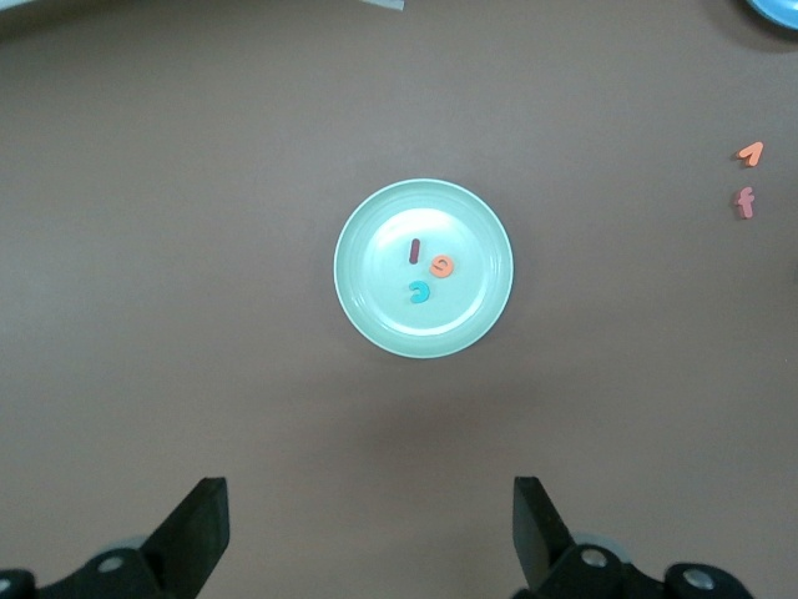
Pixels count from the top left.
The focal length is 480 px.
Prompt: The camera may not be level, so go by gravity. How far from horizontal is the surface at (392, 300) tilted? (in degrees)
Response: About 1°

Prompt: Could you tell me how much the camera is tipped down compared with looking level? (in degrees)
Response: About 84°

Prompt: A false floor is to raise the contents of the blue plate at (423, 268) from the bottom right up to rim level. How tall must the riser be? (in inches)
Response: About 0.7in

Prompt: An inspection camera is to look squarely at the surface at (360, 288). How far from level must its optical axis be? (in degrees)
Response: About 64°

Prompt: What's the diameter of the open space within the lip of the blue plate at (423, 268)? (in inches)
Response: About 7.3in

